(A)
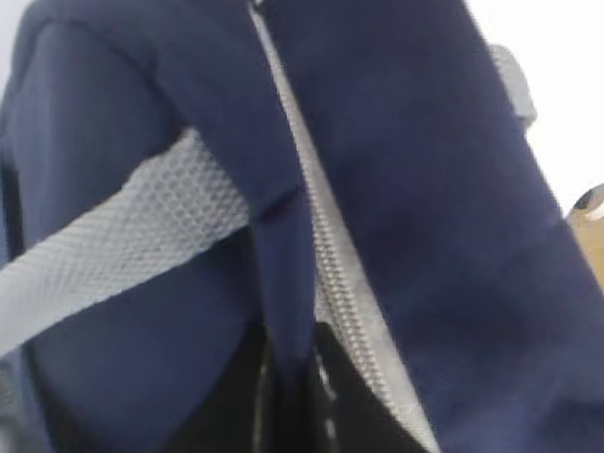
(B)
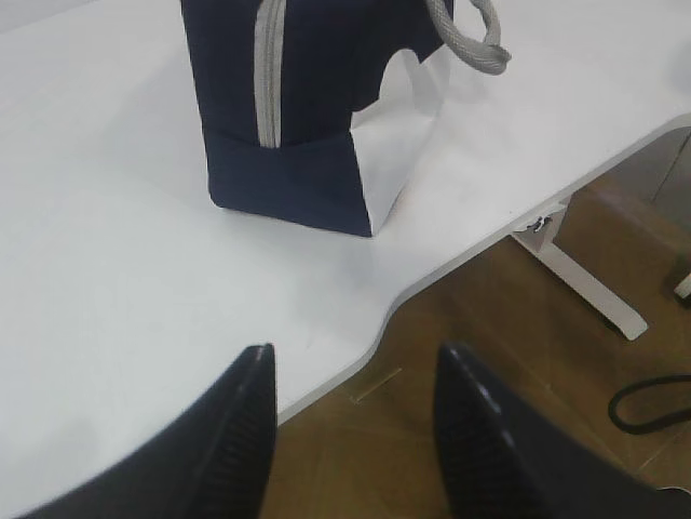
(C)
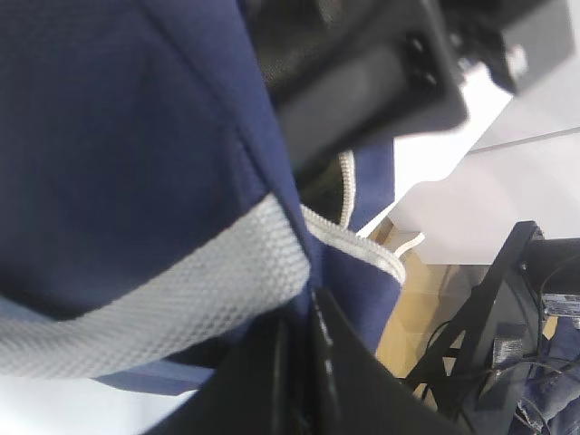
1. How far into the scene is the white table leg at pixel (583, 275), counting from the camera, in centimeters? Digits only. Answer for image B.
124.8
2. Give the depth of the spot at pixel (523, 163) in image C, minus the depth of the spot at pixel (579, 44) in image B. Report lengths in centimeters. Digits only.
48.9
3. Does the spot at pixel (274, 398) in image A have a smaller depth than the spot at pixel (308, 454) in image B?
Yes.
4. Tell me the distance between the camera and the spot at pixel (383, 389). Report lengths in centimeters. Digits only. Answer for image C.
7.1
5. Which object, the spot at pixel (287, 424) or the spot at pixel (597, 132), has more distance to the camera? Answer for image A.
spot at pixel (597, 132)
